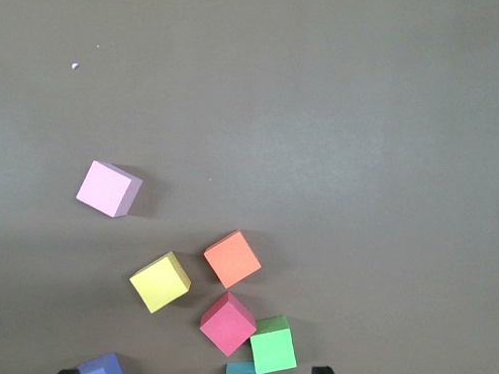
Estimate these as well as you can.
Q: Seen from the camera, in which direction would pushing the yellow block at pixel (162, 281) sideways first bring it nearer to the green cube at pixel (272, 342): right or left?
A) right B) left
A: A
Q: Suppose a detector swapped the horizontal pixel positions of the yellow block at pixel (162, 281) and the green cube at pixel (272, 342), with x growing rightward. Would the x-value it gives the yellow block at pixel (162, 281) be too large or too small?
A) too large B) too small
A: A
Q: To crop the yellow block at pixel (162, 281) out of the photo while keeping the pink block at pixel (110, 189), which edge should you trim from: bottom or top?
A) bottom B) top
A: A
